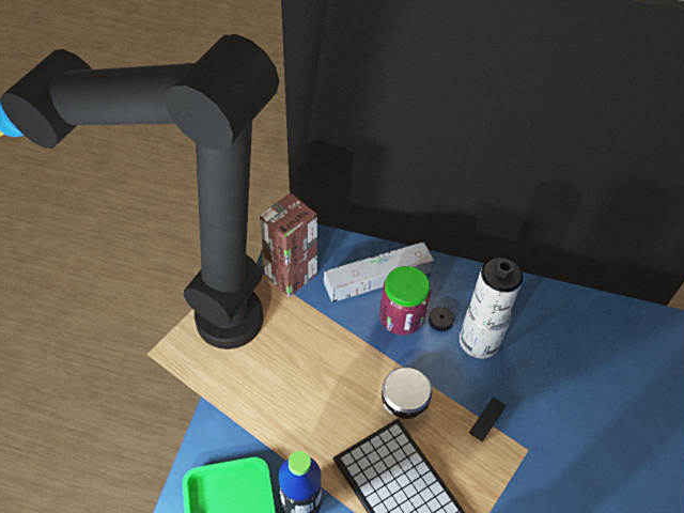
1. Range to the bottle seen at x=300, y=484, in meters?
1.07
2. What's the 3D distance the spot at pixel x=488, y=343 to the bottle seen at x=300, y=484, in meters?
0.43
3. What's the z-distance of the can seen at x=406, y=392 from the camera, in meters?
1.29
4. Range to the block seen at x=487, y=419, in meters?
1.28
